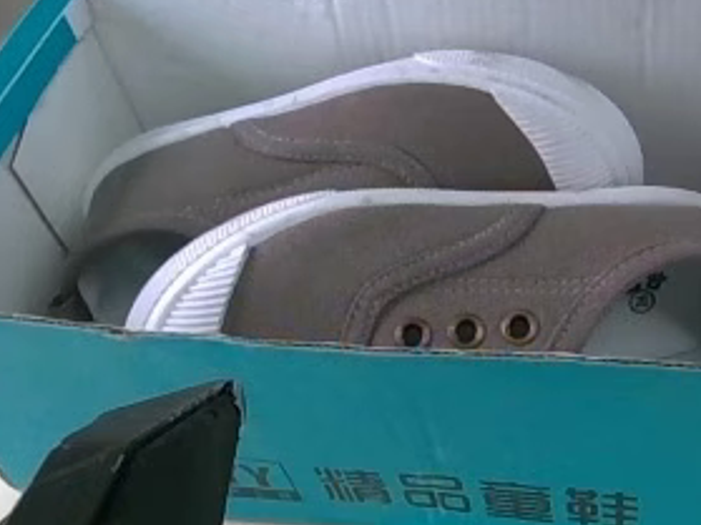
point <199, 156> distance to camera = 281 mm
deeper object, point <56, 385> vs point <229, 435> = point <56, 385>
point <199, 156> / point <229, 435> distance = 186 mm
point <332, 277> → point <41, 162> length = 99 mm
